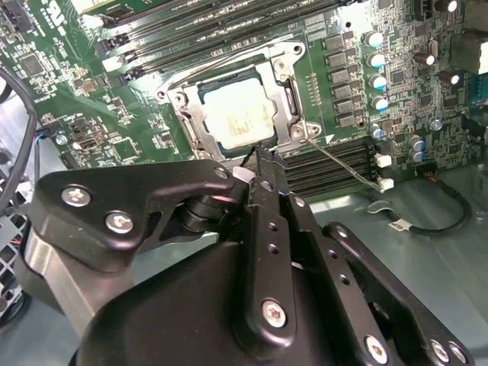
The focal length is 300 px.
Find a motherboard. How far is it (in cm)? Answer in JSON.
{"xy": [136, 81], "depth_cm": 20.1}
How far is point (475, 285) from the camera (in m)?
0.16
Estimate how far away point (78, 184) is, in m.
0.07
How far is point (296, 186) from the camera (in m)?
0.24
